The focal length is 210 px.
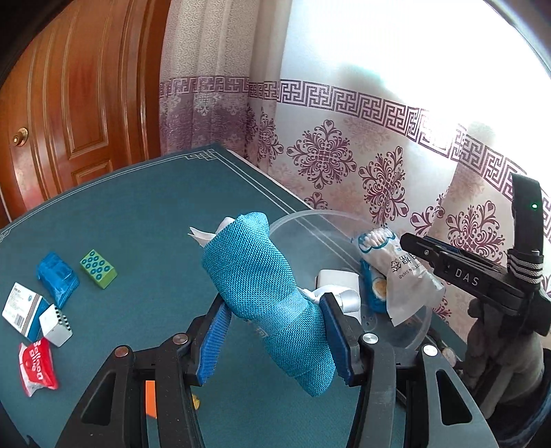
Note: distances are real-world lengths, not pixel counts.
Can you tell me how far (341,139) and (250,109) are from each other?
0.999 ft

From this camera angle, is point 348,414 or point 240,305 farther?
point 348,414

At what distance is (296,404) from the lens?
14.5 cm

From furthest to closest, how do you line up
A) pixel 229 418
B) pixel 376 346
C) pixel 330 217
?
1. pixel 330 217
2. pixel 229 418
3. pixel 376 346

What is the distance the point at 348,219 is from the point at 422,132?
17.2 cm

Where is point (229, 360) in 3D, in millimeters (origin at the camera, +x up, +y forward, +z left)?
(-108, 169, 43)

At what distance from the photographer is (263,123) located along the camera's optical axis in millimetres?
461

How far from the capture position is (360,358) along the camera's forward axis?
6.8 cm

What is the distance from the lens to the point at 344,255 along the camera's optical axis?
0.29 metres

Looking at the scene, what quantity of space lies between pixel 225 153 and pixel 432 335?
0.57 meters

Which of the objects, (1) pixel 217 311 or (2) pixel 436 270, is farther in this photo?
(2) pixel 436 270

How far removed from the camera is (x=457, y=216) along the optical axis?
0.25m

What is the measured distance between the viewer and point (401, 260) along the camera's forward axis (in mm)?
200

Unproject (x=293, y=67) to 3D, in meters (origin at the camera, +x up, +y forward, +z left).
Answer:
(0.315, 0.284, -0.030)

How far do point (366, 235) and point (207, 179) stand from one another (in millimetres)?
318

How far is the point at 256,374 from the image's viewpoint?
16.2 cm

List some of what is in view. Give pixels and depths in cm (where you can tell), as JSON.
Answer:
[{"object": "white-blue box", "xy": [22, 310]}, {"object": "blue packet", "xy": [374, 293], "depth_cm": 22.1}, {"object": "blue knitted elastic sleeve", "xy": [255, 276], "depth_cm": 10.0}, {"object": "red glue packet", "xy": [36, 365]}, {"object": "teal table", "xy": [138, 214], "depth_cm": 29.6}, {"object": "green block", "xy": [98, 269], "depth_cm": 19.1}]

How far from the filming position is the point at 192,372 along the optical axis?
0.201 ft
